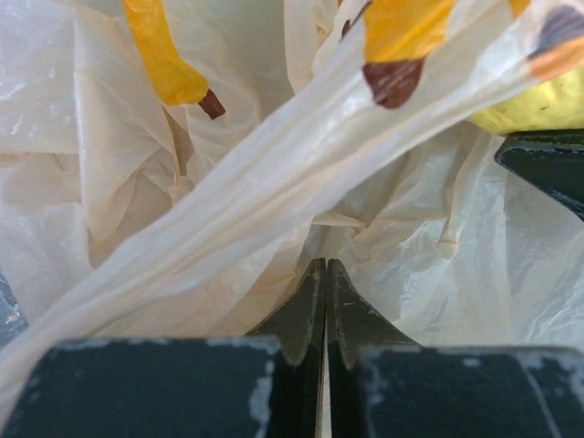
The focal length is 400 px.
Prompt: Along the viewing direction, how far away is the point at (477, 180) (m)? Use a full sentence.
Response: The point at (477, 180) has a depth from the camera of 0.162 metres.

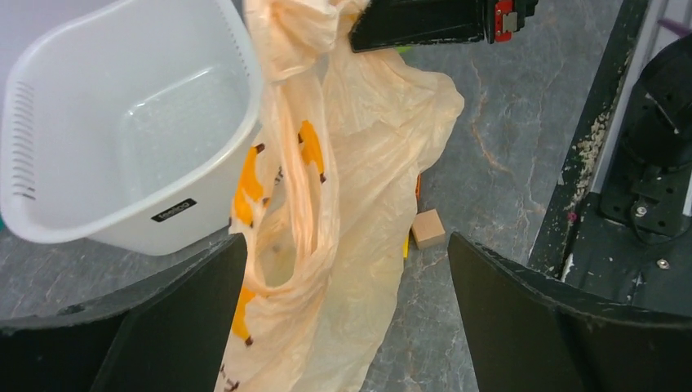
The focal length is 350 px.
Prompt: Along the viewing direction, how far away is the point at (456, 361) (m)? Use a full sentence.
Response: The point at (456, 361) has a depth from the camera of 0.341 metres.

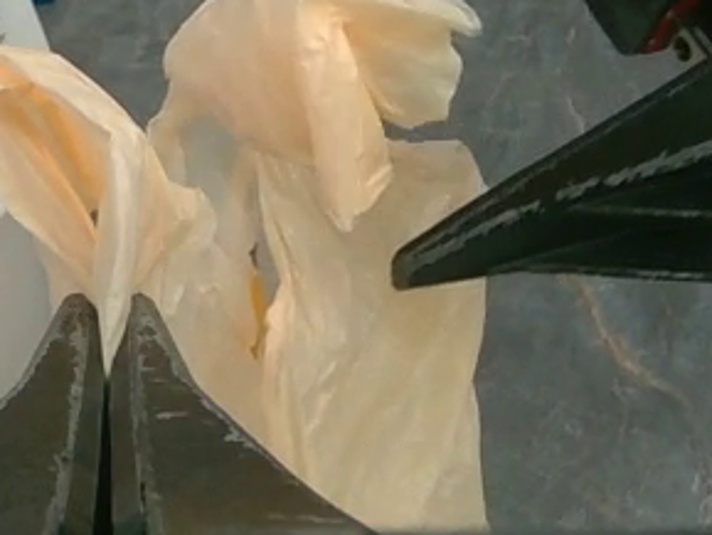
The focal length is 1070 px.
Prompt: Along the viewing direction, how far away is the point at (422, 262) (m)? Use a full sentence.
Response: The point at (422, 262) has a depth from the camera of 0.224 metres.

